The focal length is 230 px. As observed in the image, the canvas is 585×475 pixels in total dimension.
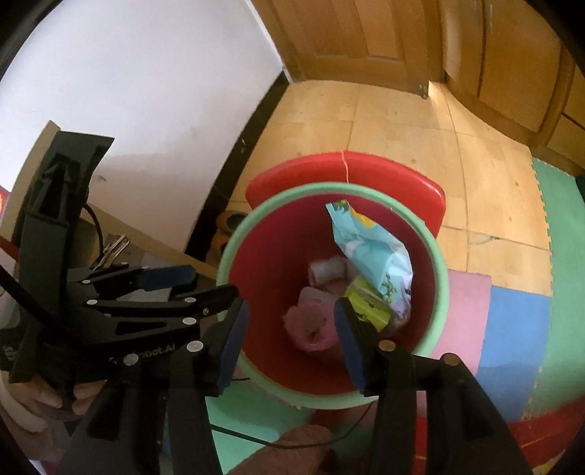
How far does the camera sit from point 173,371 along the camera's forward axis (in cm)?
5.8

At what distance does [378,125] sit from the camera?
812 millimetres

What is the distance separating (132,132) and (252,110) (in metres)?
0.734

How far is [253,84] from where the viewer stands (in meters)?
1.042

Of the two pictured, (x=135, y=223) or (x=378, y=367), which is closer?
(x=378, y=367)

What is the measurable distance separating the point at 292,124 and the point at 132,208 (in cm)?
79.6

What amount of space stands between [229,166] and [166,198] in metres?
0.319

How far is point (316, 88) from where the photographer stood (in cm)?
104.4

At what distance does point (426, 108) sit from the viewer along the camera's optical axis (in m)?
0.762

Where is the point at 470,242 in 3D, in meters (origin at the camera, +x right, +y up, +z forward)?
(0.557, 0.011, 0.548)

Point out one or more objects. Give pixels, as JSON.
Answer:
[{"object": "rolled white wad", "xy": [327, 268]}, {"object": "green box", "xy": [365, 307]}, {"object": "light-blue wrapper", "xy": [368, 252]}, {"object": "crumpled pink wad", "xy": [310, 326]}]

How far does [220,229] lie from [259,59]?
3.642ft

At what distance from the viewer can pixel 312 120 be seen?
3.098 feet

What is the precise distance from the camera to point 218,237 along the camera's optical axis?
0.811 metres

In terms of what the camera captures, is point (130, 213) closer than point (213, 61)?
Yes

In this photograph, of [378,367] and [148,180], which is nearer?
[378,367]

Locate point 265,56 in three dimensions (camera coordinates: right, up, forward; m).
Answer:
(-0.179, 1.211, 1.048)

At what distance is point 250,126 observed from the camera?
97.8cm
